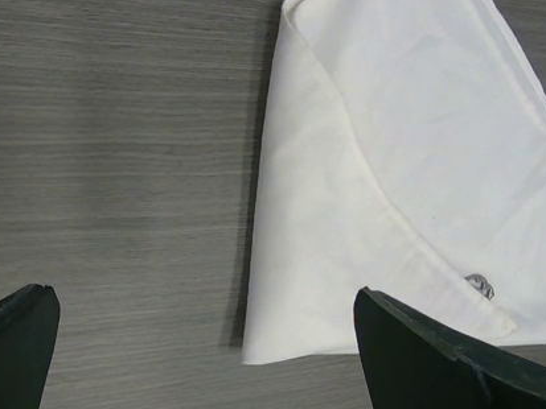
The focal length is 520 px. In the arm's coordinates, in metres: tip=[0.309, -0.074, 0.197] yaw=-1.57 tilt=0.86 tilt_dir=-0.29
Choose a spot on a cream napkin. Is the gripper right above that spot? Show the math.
Cream napkin: at (413, 152)
Going straight down, the gripper lands at: (113, 244)
Gap right in the picture: about 0.222 m
Gap up in the picture: about 0.065 m
Picture right, in the arm's axes = (cos(yaw), sin(yaw)) = (cos(-1.57), sin(-1.57)) = (0.001, -1.000)
Picture up, in the arm's axes = (-sin(yaw), cos(yaw)) = (1.000, 0.001)
Move = gap right * picture right + gap up * picture up = 0.222 * (0.001, -1.000) + 0.065 * (1.000, 0.001) = (0.065, -0.222) m
Target = tip + move = (0.309, -0.074) + (0.065, -0.222) = (0.374, -0.296) m
Distance to move = sqrt(0.065^2 + (-0.222)^2) = 0.231 m
Lined up (within 0.02 m)? 0.231 >= 0.02, so no
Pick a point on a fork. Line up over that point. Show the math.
Fork: at (481, 286)
Going straight down, the gripper lands at: (113, 244)
Gap right in the picture: about 0.298 m
Gap up in the picture: about -0.042 m
Picture right, in the arm's axes = (cos(yaw), sin(yaw)) = (cos(-1.57), sin(-1.57)) = (0.001, -1.000)
Picture up, in the arm's axes = (-sin(yaw), cos(yaw)) = (1.000, 0.001)
Move = gap right * picture right + gap up * picture up = 0.298 * (0.001, -1.000) + (-0.042) * (1.000, 0.001) = (-0.042, -0.298) m
Target = tip + move = (0.309, -0.074) + (-0.042, -0.298) = (0.267, -0.372) m
Distance to move = sqrt((-0.042)^2 + (-0.298)^2) = 0.301 m
Lined up before the move (within 0.02 m)? 0.301 >= 0.02, so no
